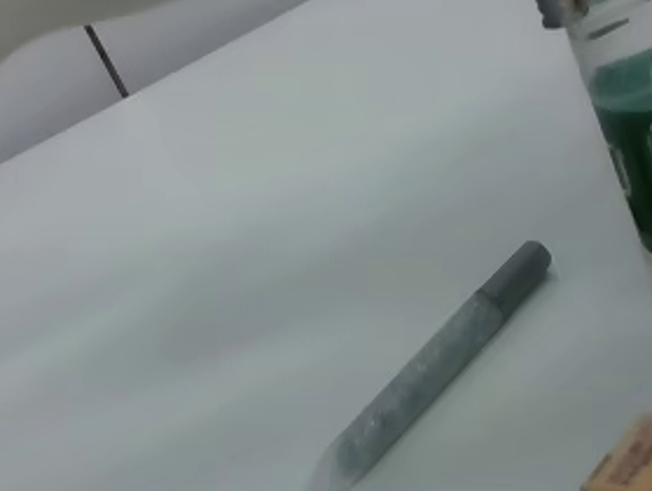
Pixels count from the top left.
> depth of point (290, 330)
553 millimeters
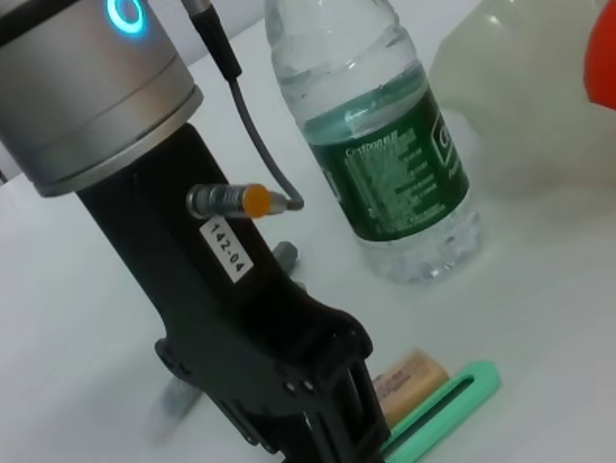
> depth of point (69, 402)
488 millimeters
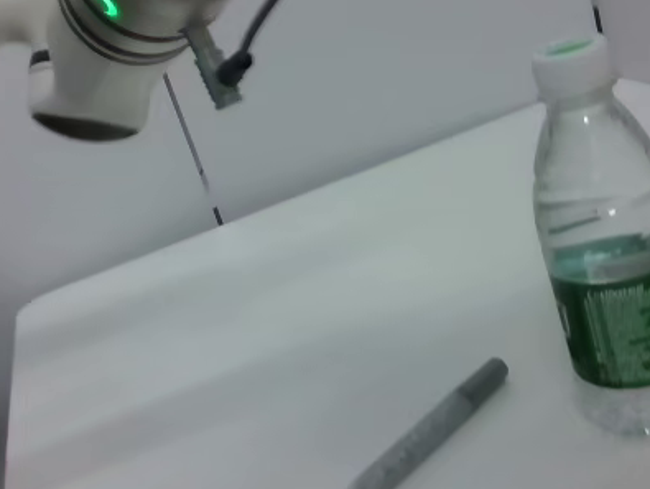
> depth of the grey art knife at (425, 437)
487 millimeters
